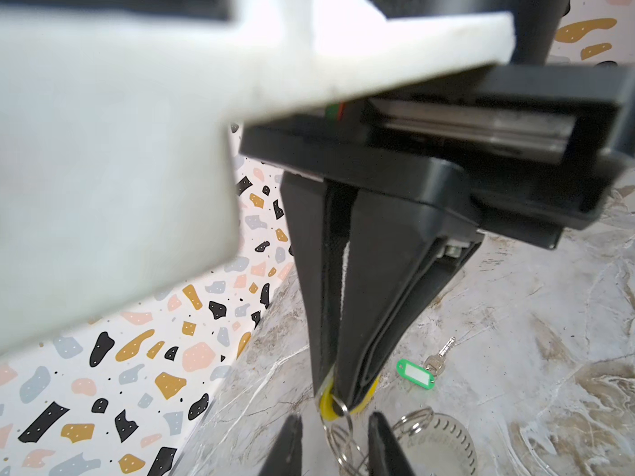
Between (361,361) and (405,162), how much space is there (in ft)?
0.192

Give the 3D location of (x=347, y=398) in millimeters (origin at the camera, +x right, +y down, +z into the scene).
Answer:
(10, 52, 99)

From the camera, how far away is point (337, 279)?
93 mm

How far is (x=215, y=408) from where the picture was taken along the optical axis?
54.3 centimetres

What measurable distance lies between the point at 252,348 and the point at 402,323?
1.804 ft

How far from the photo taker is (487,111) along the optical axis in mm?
63

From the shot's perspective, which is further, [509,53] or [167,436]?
[167,436]

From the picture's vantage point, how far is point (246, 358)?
0.590m

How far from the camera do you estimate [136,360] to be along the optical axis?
1.715 ft

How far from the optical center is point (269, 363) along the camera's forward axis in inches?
21.36

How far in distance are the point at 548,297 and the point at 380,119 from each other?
372mm

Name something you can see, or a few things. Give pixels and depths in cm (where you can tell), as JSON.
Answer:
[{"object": "thin wire keyring", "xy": [418, 417]}, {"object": "flat yellow plastic key tag", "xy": [326, 404], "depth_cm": 10.3}]

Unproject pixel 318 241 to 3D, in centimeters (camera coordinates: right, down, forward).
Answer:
(0.0, 0.1, 8.7)

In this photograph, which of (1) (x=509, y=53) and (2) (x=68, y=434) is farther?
(2) (x=68, y=434)

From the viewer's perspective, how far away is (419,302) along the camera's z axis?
109 mm

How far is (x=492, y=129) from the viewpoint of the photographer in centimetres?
6.2

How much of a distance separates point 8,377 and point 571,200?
24.57 inches

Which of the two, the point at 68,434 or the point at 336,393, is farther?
the point at 68,434
